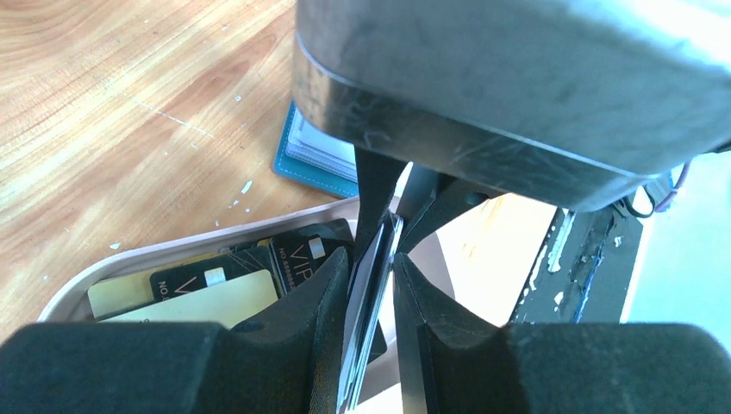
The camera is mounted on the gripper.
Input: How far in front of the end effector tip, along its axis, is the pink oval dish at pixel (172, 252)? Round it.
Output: Roughly 1 centimeter
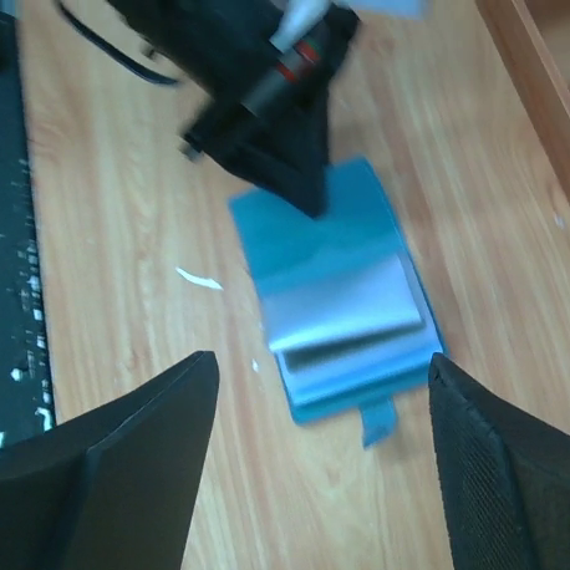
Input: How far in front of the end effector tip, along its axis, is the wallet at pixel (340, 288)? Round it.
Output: Roughly 14 centimeters
